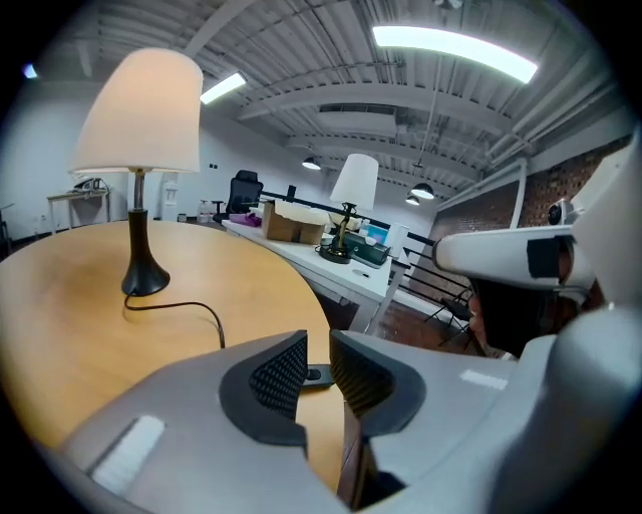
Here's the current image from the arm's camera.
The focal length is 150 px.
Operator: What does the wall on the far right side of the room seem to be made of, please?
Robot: Brick
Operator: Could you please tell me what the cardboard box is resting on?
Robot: The cardboard box is on a white table.
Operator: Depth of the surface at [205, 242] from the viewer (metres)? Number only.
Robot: 0.43
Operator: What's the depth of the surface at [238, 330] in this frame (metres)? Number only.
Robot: 0.19
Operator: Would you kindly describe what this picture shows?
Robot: A wide-angle view from a robot's gripper shows a large room with a lamp on a round wooden-looking table, another lamp and a box on a white table behind it, and an exposed white ceiling with lights.
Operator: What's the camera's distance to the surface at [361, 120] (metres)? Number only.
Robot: 2.08
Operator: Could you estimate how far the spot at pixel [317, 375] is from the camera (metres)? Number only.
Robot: 0.14
